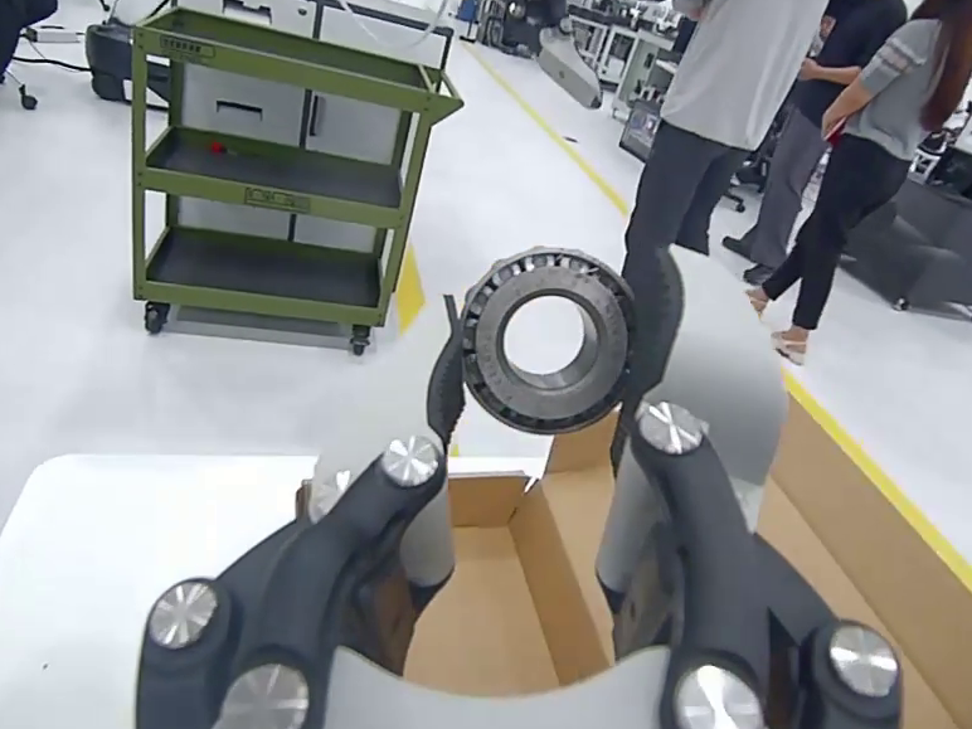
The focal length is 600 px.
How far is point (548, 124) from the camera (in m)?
4.528
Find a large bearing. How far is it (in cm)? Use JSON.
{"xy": [564, 399], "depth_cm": 12.4}
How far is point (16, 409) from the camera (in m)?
1.255
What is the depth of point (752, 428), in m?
0.088
